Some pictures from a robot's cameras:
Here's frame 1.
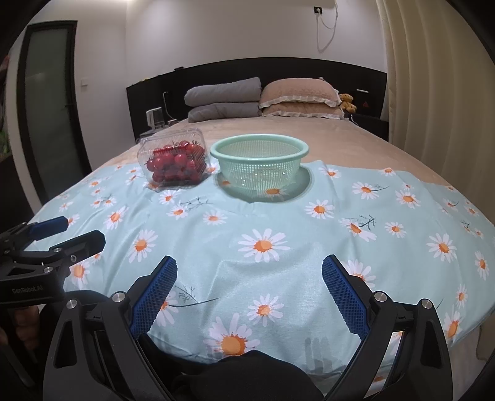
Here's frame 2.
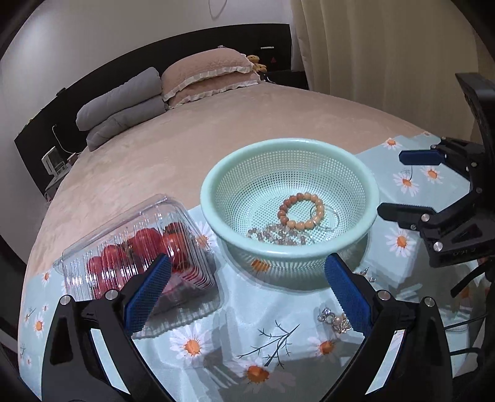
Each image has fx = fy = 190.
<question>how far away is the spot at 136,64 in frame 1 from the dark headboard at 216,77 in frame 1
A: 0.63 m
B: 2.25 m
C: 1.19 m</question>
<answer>C</answer>
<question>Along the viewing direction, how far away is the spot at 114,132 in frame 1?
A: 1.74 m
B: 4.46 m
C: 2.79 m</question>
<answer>A</answer>
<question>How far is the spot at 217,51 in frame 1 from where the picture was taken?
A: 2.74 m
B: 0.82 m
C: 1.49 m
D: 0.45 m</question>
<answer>C</answer>
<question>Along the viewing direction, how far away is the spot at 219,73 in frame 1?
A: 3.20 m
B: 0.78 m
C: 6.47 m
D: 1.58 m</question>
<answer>D</answer>
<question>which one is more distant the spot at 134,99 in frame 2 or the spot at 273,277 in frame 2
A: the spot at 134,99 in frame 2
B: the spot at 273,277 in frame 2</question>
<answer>A</answer>
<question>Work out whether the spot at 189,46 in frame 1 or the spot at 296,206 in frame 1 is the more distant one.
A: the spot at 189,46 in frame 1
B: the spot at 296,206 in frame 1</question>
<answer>A</answer>
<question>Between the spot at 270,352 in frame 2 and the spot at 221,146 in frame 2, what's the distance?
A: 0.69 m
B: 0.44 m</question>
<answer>B</answer>
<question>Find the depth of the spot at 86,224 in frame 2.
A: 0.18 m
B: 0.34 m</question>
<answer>B</answer>
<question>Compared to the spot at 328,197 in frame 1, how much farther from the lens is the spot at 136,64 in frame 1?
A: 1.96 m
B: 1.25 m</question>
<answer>B</answer>
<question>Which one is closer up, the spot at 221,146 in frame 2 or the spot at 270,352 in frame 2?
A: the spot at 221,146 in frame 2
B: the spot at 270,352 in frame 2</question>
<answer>B</answer>
